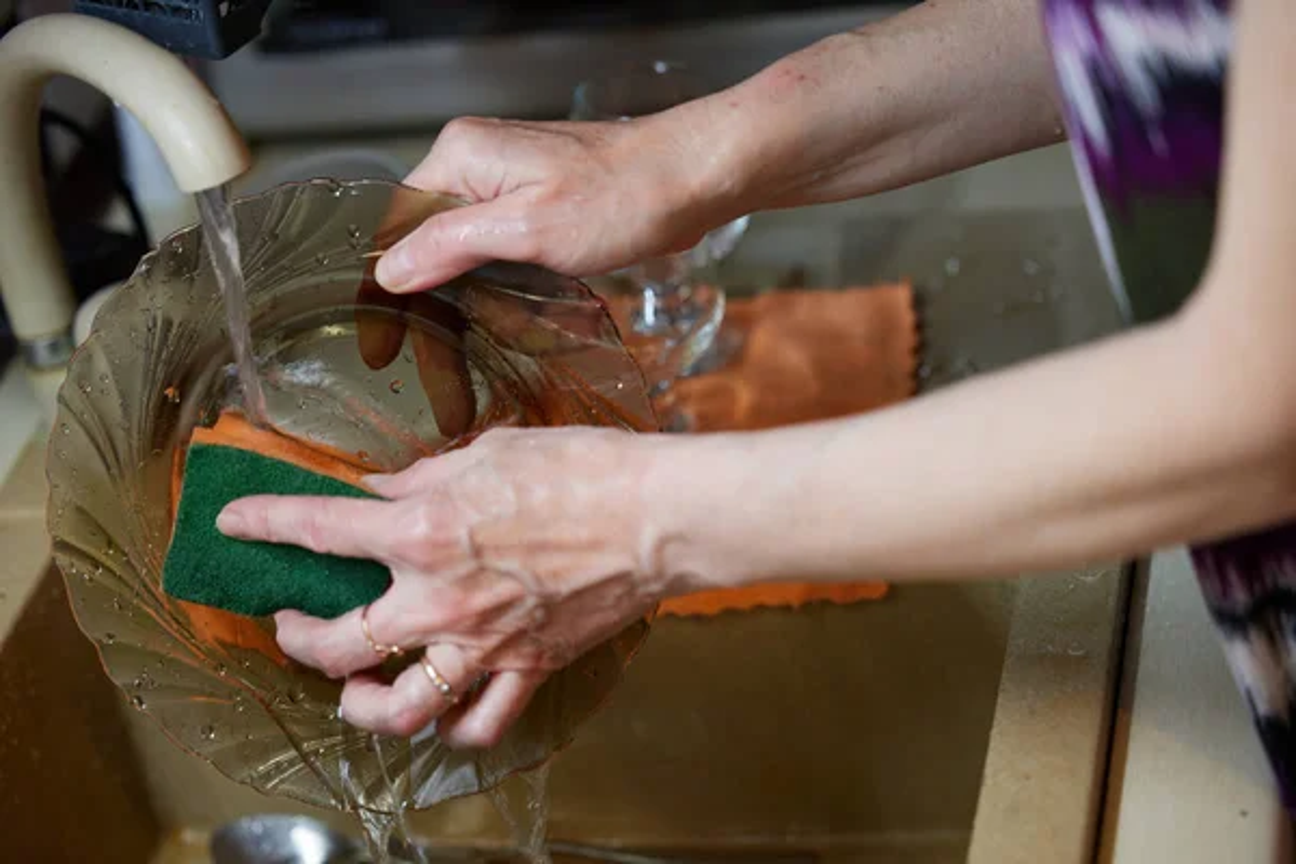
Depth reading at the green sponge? The depth of the green sponge is 83.3 cm.
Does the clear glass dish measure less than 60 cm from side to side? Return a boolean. true
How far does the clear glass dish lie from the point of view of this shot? The camera is separated from the clear glass dish by 90.0 cm.
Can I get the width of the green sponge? The real-world width of the green sponge is close to 5.7 cm.
